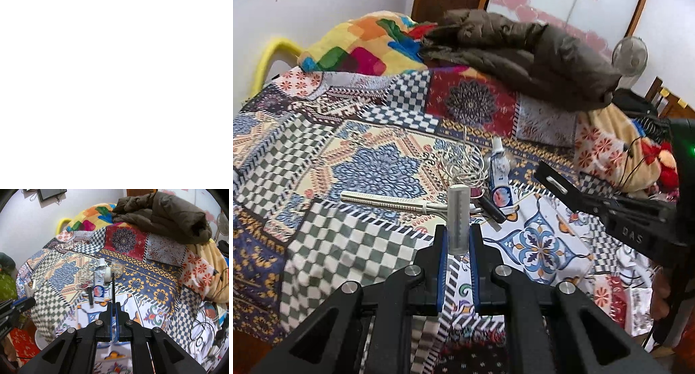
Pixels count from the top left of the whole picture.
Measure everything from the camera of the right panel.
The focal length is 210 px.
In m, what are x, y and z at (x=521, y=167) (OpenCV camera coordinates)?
(0.096, -0.033, 0.338)

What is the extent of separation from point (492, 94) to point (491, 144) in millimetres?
155

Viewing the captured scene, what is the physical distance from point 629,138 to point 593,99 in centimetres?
32.0

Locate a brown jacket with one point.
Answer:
[526, 53]

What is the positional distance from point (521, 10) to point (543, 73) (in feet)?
5.739

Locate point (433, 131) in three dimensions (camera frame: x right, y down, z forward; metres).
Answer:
(-0.052, -0.095, 0.343)

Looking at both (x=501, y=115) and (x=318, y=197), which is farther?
(x=501, y=115)

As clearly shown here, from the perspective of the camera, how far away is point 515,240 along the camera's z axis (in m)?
0.249

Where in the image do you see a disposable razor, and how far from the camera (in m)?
(457,221), 0.112 m

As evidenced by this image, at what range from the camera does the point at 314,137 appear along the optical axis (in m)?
0.280

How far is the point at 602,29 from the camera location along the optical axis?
1.268 m

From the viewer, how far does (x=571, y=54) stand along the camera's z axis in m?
0.303

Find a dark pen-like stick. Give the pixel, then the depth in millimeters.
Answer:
(492, 210), 251 millimeters

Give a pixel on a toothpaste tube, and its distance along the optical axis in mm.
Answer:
(501, 178), 267 mm

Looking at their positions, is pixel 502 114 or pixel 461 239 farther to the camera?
pixel 502 114

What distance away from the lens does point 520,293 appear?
66 mm

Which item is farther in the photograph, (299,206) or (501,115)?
(501,115)

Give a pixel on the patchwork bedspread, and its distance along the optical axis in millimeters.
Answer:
(290, 171), 228 millimeters

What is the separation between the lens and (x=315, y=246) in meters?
0.179

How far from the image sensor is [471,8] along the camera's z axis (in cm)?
180.2

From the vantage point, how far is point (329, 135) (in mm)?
289

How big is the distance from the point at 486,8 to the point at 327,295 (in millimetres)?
2193
